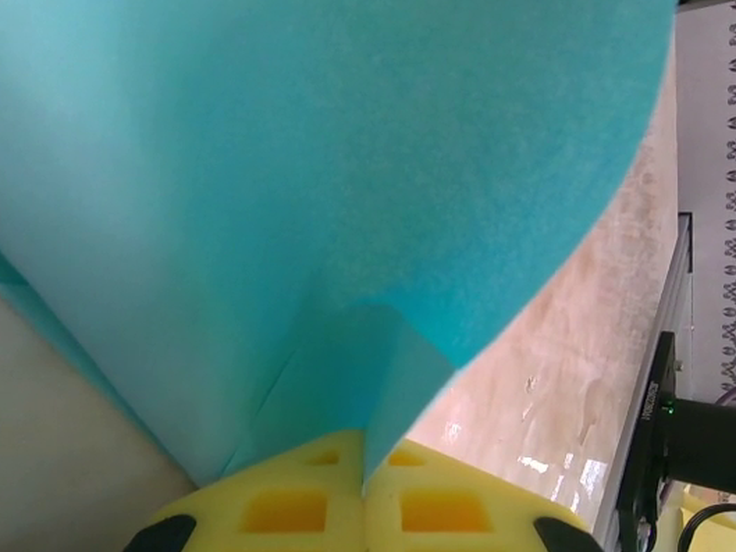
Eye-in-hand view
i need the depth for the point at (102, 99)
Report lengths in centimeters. 6.1
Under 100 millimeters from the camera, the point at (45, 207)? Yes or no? yes
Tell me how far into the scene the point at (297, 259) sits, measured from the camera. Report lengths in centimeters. 8.5
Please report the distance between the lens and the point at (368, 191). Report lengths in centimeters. 8.2
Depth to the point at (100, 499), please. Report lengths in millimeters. 70
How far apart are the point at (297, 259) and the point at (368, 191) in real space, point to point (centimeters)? 1.5
